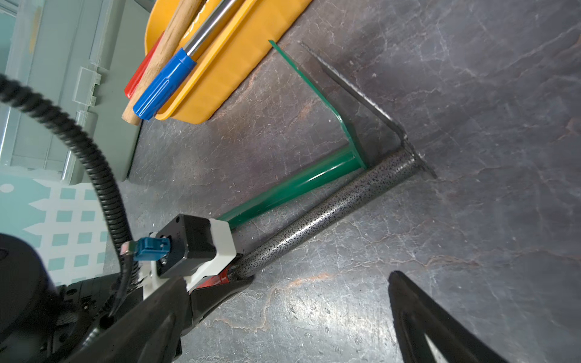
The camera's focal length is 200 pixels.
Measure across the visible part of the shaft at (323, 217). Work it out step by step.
True size ≈ 2.0 cm
Opposite edges: (316, 206), (329, 225)
Apparent size = sqrt((329 - 316)^2 + (225 - 206)^2) = 23 px
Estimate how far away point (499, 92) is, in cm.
14.5
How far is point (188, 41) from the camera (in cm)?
27.3
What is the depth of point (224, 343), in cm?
26.7
